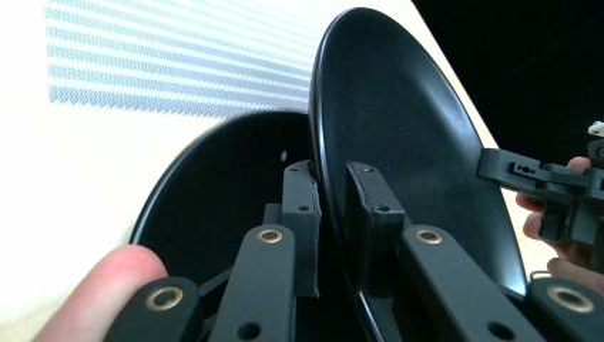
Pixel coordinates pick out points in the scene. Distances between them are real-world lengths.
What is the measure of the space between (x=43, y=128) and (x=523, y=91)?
52.04 inches

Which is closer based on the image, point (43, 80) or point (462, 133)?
point (43, 80)

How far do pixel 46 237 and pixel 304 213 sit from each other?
111 millimetres

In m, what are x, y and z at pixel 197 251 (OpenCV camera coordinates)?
(-0.041, 0.032, 0.122)

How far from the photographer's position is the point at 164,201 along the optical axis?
120 mm

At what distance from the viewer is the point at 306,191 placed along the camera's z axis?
0.277ft

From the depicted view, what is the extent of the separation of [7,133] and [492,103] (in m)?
1.339

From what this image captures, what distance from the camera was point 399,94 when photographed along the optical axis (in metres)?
0.205

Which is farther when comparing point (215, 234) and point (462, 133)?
point (462, 133)

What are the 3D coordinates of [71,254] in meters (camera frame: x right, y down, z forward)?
(-0.092, 0.033, 0.122)

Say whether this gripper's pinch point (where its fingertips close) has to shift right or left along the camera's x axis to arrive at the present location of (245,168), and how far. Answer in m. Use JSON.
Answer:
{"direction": "left", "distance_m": 0.039}

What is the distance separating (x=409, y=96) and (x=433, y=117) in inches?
1.03

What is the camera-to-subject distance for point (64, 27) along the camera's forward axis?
6.40 inches

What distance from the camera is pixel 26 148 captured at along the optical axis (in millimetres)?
128

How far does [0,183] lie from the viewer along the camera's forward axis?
0.390ft

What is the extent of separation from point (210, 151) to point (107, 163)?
5.0 cm

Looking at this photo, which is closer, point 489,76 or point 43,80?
point 43,80

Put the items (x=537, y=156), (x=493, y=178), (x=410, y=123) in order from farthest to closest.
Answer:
(x=537, y=156)
(x=493, y=178)
(x=410, y=123)

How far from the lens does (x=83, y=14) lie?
0.566ft

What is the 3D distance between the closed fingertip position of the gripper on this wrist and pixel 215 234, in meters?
0.054

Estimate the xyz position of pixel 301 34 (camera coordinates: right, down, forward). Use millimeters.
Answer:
(-1, -136, 309)

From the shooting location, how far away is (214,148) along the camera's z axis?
14.4 centimetres

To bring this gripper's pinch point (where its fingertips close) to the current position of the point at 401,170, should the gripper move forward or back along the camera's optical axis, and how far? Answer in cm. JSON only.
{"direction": "forward", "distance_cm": 7.5}

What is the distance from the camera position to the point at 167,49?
197mm

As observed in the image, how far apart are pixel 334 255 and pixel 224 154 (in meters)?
0.082

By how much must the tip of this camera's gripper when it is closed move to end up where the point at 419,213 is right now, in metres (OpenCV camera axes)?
(0.061, 0.018, 0.072)

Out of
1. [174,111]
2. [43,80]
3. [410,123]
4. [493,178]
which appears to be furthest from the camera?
[493,178]
